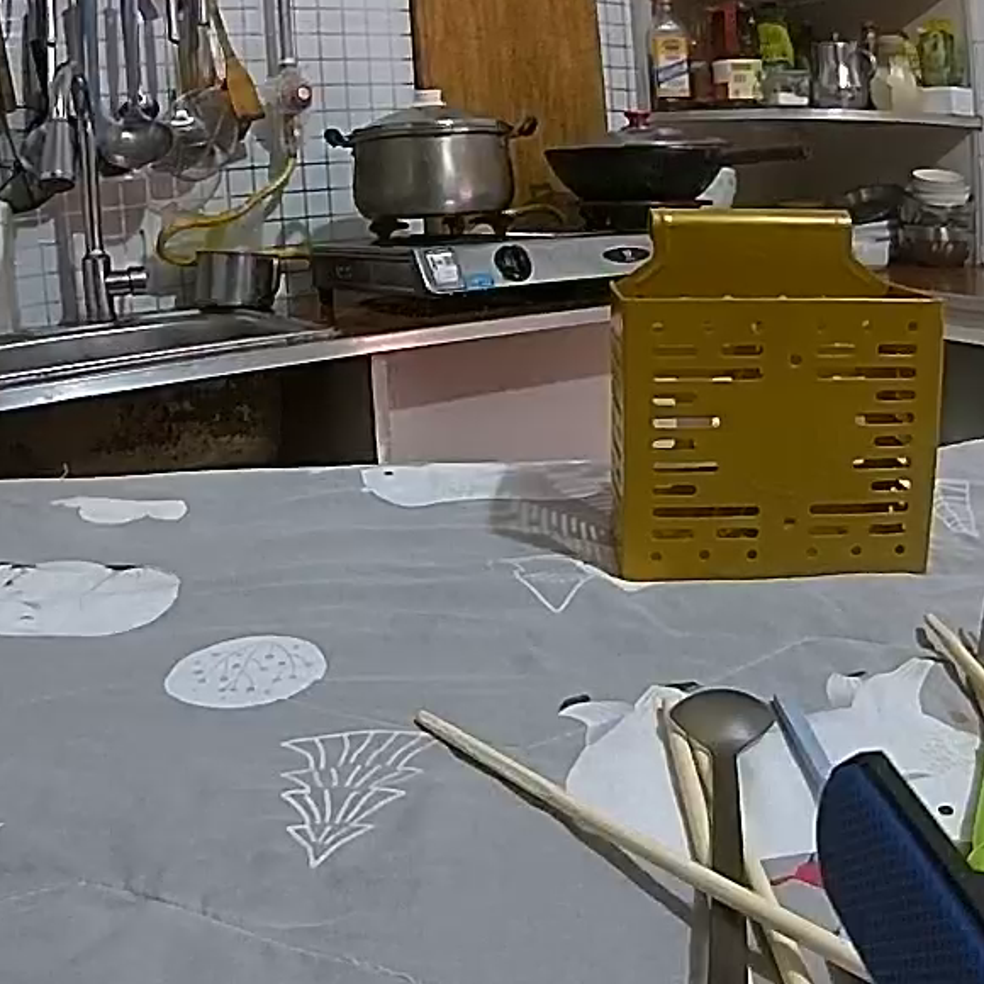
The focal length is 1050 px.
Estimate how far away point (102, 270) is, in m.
1.53
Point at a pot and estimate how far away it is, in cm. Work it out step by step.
Pixel: (433, 168)
Endpoints: (354, 167), (513, 162)
Apparent span = sqrt((513 - 354)^2 + (167 - 162)^2) = 159 px
Actual span: about 23.6 cm
Distance = focal length * actual span / apparent span = 1050 * 23.6 / 159 = 155.8 cm
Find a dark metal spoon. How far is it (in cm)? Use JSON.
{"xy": [721, 755], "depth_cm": 30.9}
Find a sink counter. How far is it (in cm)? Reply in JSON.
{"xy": [111, 363], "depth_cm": 115.4}
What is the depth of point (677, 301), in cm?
43.4
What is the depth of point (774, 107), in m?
1.93
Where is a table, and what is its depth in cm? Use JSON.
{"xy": [211, 923], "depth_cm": 25.1}
